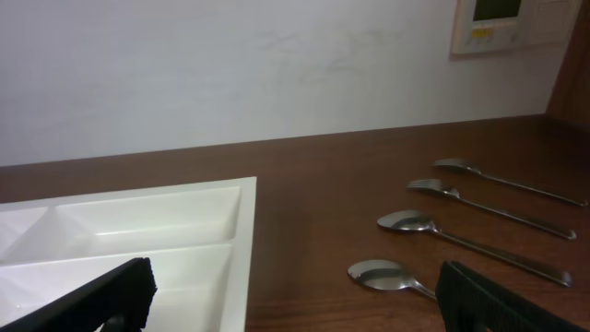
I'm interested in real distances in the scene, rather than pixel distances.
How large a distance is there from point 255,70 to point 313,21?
0.138m

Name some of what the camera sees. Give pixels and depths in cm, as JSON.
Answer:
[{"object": "plain wall", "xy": [231, 74], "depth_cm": 57.1}]

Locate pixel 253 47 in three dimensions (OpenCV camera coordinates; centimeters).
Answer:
(-7.3, -21.7, 55.2)

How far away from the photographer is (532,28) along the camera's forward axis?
56.5cm

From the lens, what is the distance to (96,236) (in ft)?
1.298

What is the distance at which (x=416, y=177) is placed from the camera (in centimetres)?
46.5

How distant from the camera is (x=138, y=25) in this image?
20.64 inches

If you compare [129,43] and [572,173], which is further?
[129,43]

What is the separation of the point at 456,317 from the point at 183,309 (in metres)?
0.280

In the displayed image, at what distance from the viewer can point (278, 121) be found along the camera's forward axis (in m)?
0.618

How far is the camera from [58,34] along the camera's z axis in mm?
524

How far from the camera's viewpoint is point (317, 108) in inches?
24.02

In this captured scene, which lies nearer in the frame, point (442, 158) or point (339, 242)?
point (339, 242)

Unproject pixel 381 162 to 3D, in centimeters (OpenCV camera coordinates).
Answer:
(15.2, -0.3, 51.2)

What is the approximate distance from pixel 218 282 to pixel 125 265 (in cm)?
24.4

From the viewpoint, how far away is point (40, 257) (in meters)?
0.339

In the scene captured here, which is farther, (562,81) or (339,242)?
(562,81)

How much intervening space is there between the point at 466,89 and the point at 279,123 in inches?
15.32
